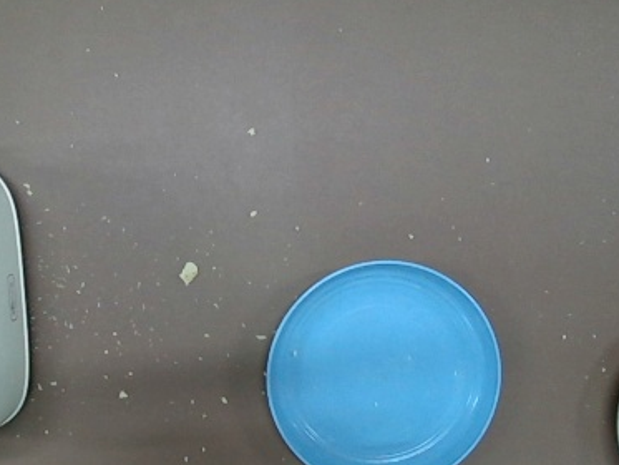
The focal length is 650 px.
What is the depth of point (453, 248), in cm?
55.6
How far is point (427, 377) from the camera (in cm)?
55.8
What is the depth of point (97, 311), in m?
0.560
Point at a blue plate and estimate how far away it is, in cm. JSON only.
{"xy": [385, 367], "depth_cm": 55.8}
